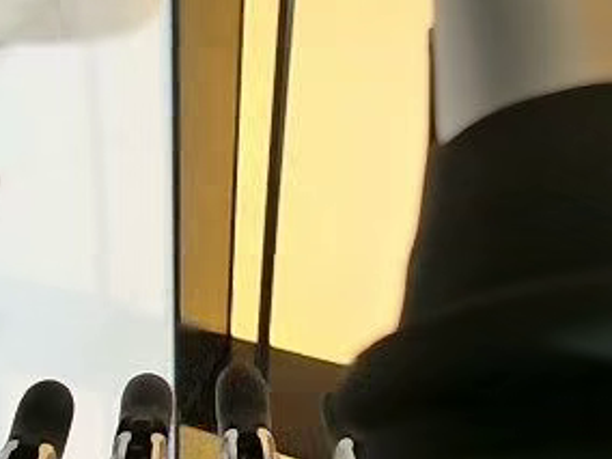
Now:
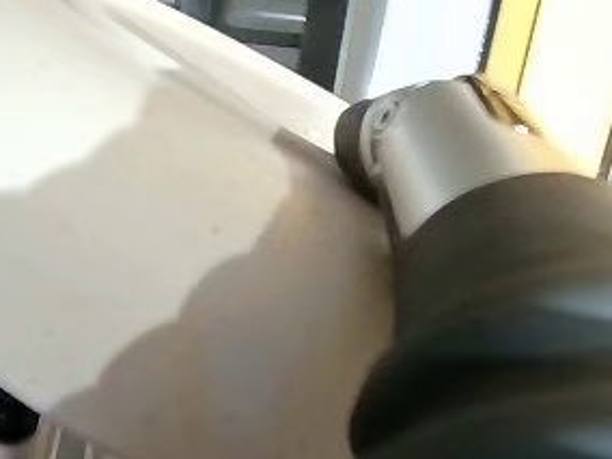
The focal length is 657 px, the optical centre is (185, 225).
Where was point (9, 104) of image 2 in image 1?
out of view
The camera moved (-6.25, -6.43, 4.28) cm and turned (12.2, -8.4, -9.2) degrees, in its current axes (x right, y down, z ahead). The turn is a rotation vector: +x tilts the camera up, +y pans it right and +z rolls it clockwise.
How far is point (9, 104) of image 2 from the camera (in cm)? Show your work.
Same point in image 1: out of view, so can't triangulate
Depth ~ 9.1 cm
